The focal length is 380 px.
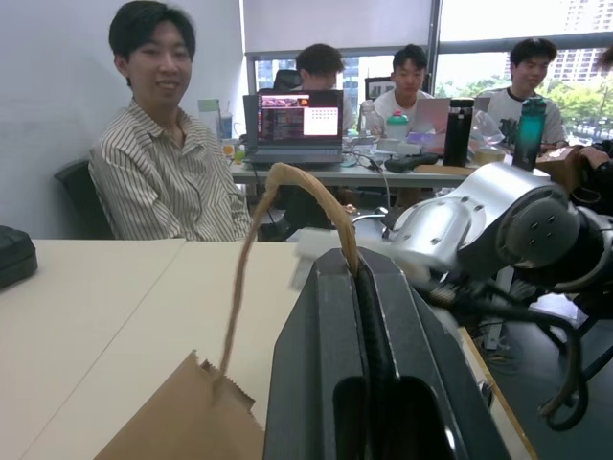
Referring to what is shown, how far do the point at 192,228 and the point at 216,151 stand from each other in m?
0.251

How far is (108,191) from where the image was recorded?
86.0 cm

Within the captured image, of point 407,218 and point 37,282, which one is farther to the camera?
point 37,282

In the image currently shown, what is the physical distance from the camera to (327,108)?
134.0 cm

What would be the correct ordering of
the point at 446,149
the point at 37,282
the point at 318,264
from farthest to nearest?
the point at 446,149 > the point at 37,282 > the point at 318,264

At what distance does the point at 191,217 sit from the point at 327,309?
3.227ft

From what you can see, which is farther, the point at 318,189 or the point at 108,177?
the point at 108,177

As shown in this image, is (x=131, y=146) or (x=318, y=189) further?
(x=131, y=146)

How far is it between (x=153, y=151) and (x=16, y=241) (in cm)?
40.6

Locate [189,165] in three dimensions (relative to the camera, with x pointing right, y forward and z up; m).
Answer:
(-0.301, 1.001, 0.171)

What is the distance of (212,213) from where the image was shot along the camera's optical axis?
1.043 meters

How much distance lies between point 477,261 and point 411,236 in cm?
4.7

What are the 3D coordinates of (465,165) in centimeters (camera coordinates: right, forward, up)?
(52.1, 120.2, 20.7)

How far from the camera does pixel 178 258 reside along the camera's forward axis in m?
0.669

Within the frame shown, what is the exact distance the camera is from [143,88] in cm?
90.3

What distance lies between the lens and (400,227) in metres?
0.293

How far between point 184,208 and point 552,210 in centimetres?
87.7

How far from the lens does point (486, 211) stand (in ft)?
0.860

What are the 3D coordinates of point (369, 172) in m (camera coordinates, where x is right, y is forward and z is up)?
(0.210, 1.207, 0.185)

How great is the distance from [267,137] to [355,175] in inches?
15.79

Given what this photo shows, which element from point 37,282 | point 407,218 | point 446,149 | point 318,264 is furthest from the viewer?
point 446,149

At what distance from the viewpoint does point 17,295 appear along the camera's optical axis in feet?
1.822

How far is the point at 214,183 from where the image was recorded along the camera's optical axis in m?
1.068
